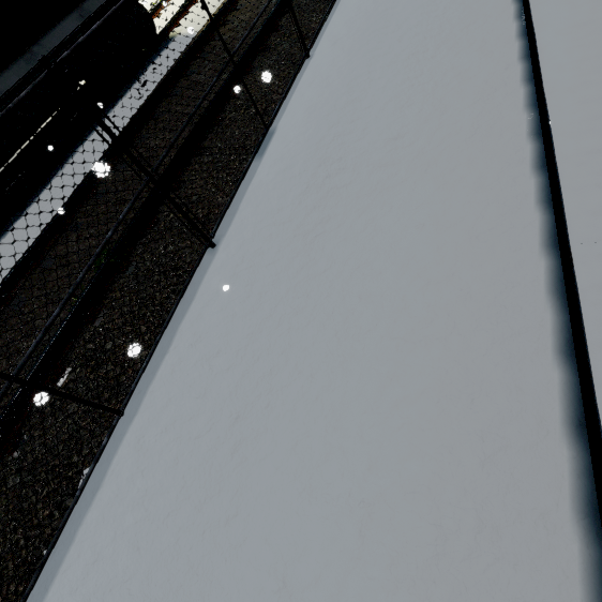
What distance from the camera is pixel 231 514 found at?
2836mm

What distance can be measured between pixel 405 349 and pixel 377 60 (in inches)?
179

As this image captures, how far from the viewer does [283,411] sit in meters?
3.11

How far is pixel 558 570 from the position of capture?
2006mm

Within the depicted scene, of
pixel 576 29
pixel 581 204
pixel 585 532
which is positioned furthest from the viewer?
pixel 576 29

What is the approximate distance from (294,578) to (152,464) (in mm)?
1506

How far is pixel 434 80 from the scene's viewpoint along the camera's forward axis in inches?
185

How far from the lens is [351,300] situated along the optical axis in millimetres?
3417

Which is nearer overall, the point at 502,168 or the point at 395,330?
the point at 395,330

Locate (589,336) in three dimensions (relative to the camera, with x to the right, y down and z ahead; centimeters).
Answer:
(174, 21, 209)

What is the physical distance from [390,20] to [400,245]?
4554mm

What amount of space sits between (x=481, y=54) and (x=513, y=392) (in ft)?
15.3

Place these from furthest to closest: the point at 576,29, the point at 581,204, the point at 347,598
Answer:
the point at 576,29, the point at 581,204, the point at 347,598

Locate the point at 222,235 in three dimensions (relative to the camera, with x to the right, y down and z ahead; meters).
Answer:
(-0.98, -0.82, 4.21)

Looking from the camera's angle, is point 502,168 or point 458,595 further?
point 502,168

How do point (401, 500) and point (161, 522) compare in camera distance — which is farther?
point (161, 522)

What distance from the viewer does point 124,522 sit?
2911mm

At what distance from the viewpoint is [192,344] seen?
357 cm

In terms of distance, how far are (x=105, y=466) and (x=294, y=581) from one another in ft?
6.23

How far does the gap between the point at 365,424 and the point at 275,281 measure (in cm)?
181

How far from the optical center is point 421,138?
13.8 feet

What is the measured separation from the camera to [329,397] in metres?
3.00

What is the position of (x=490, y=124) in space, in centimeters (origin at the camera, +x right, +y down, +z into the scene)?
(218, -203, 390)
